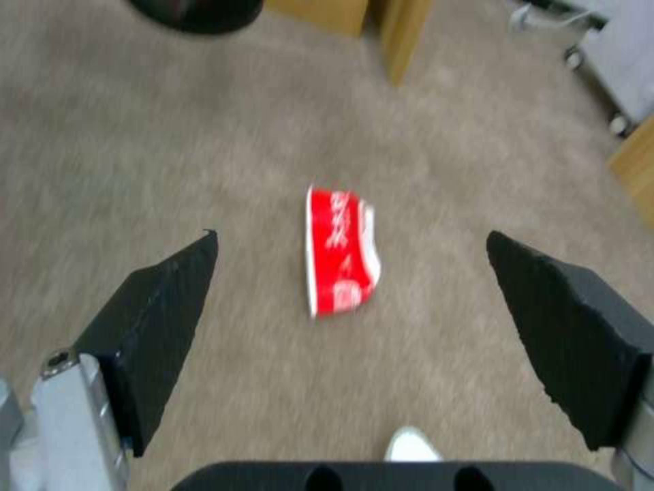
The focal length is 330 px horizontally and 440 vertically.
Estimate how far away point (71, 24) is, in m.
0.651
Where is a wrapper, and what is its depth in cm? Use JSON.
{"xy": [340, 262], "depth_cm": 50.4}
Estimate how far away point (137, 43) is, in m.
0.670
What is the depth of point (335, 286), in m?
0.492
